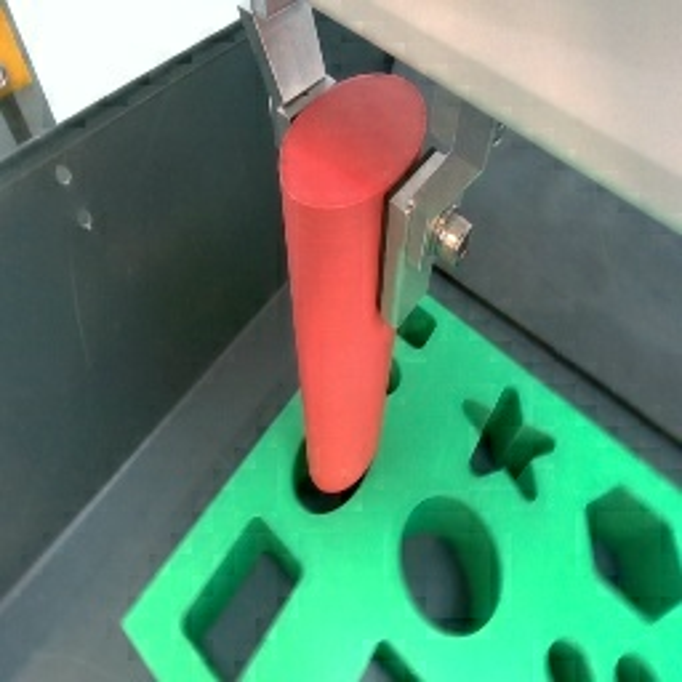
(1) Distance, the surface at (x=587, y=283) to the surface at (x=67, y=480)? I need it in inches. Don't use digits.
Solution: fifteen inches
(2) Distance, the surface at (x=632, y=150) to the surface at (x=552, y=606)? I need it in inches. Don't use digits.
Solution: eight inches
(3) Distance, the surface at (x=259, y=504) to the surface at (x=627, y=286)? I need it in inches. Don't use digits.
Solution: eleven inches
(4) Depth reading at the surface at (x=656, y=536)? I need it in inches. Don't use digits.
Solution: nine inches
